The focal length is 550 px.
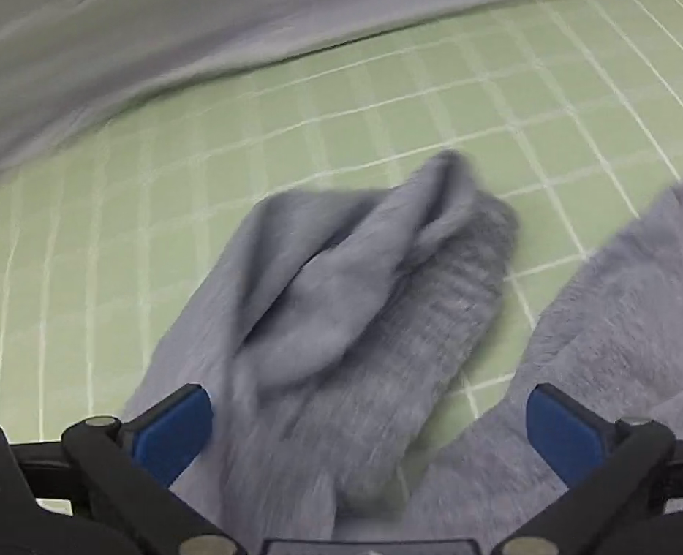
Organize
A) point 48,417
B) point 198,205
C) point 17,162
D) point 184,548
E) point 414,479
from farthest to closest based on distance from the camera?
point 17,162, point 198,205, point 48,417, point 414,479, point 184,548

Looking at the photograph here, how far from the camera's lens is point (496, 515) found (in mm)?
198

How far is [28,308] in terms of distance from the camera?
0.335 meters

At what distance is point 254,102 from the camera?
383 millimetres

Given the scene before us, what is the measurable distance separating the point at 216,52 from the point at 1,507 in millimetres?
388

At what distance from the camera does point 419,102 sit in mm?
346

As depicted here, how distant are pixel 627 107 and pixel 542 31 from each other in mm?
98

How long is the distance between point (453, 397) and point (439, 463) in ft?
0.111

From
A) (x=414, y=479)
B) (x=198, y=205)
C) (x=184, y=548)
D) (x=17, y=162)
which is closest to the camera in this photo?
(x=184, y=548)

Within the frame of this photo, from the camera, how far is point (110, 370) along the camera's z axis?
297 millimetres

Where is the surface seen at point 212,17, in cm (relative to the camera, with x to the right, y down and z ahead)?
(-9.8, -19.1, 36.3)

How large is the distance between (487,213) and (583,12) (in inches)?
9.10

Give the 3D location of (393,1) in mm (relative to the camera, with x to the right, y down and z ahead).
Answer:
(39, -214, 383)

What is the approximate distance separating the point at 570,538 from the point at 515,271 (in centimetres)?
21.8

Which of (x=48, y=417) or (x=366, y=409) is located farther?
(x=48, y=417)

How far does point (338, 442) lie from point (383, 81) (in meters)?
0.252

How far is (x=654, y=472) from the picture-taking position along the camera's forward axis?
2.95 inches

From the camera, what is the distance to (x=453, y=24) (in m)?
0.383

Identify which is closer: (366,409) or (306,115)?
(366,409)

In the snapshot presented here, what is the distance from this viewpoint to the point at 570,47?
1.132ft

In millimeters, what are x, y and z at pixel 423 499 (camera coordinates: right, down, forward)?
(33, 92, 211)

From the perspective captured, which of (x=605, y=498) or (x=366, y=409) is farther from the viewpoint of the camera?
(x=366, y=409)

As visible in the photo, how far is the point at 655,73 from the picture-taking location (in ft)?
1.042
